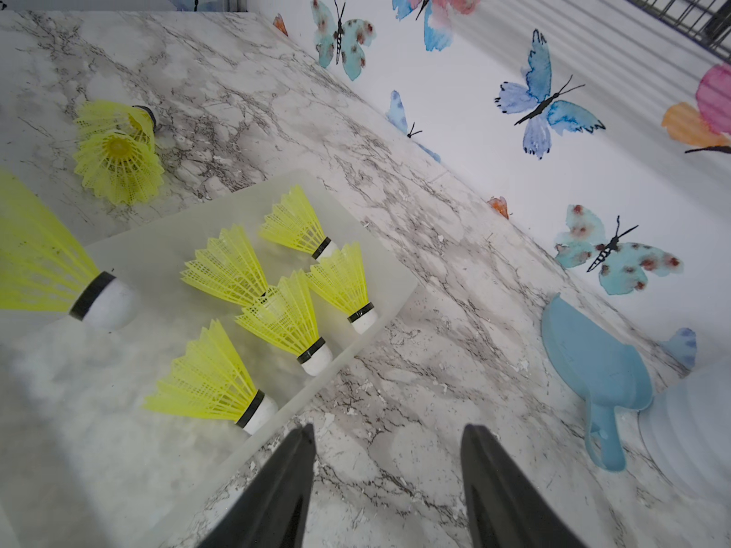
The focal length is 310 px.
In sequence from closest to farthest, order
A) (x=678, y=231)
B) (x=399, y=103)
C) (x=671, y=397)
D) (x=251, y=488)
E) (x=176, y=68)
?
(x=251, y=488), (x=671, y=397), (x=678, y=231), (x=176, y=68), (x=399, y=103)

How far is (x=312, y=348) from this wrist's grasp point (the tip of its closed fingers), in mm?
155

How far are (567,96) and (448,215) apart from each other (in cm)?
19.7

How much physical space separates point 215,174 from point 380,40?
1.122ft

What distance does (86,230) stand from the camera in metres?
0.279

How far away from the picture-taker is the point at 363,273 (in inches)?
11.22

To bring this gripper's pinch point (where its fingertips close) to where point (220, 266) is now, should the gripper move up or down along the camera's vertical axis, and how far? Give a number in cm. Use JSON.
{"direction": "up", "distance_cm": 5.6}

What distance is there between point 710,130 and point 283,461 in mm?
485

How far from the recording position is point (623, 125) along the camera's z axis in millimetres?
350

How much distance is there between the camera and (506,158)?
450 mm

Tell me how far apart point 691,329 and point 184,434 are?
0.589 metres

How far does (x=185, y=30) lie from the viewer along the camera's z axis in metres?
0.503

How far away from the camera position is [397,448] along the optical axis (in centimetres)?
25.3

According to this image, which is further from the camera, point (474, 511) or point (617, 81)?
point (617, 81)

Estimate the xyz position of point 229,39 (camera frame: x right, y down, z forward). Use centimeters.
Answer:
(-22.9, -37.1, 53.0)

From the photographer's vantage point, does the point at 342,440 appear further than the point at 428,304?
No

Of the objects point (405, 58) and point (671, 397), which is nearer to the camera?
point (671, 397)

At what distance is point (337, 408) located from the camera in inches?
10.14

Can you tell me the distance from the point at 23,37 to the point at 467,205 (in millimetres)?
598

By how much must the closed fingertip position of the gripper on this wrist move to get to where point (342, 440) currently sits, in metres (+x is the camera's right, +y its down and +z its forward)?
(-0.023, 0.073, 0.150)

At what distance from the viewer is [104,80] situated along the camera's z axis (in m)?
0.387

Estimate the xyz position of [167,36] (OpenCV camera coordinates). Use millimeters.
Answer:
(-299, -337, 479)

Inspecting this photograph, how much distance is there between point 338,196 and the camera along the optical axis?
0.399 m

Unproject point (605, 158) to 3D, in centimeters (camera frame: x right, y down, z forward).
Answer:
(30.6, -13.7, 37.4)

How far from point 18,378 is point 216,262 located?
0.137m

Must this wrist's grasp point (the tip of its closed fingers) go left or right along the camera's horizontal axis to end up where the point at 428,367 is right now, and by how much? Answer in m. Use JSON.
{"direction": "right", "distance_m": 0.058}

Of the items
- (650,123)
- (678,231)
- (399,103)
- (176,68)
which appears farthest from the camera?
(399,103)
